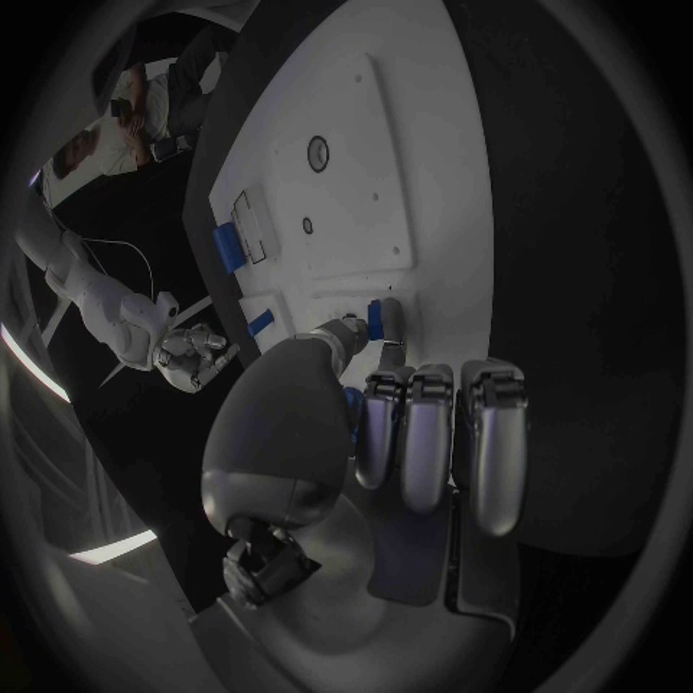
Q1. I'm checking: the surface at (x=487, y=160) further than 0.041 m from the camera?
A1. Yes.

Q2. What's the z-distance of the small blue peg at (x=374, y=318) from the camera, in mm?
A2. 141 mm.

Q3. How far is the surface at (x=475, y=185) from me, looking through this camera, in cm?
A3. 7.8 cm.

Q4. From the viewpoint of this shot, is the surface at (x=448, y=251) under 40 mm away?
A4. No.

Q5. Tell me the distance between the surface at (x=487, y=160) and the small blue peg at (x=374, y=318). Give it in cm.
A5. 10.8 cm.

